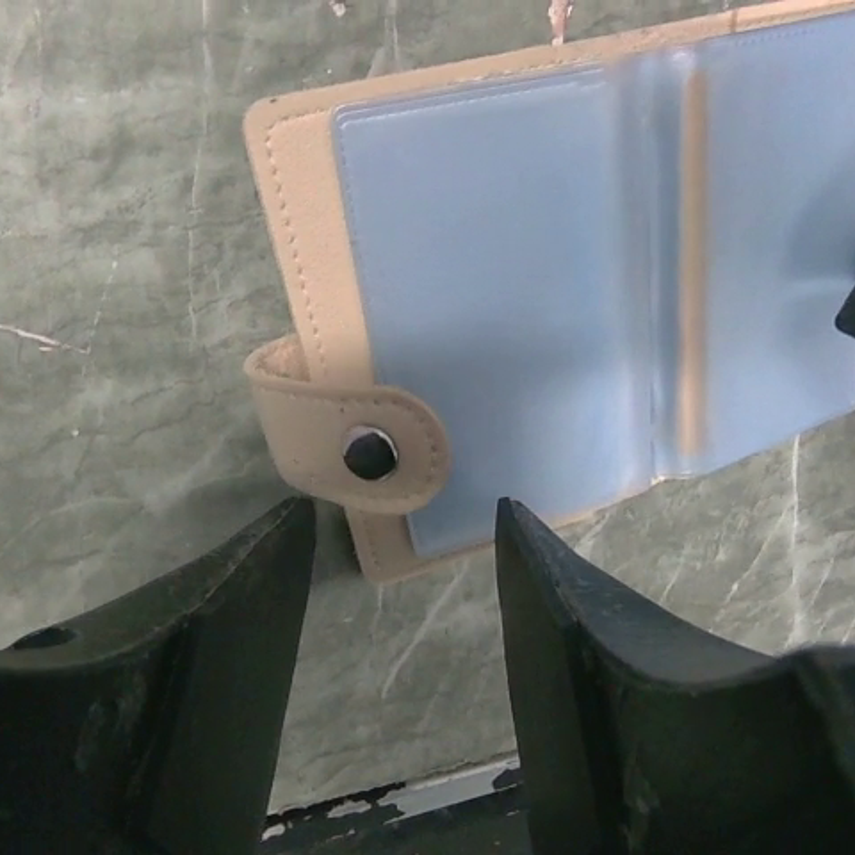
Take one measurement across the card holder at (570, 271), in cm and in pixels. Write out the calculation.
Physical size: about 10.2 cm
Edges: (569, 47), (652, 483)
Size in the image = sqrt((652 - 569)^2 + (483 - 47)^2) = 444 px
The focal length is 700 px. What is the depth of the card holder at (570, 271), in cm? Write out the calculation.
Depth = focal length * physical size / size in the image = 700 * 10.2 / 444 = 16.1 cm
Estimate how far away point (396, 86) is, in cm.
12.8
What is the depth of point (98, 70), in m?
0.114
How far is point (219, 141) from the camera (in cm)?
12.3
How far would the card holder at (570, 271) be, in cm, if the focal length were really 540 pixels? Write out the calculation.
Depth = focal length * physical size / size in the image = 540 * 10.2 / 444 = 12.4 cm
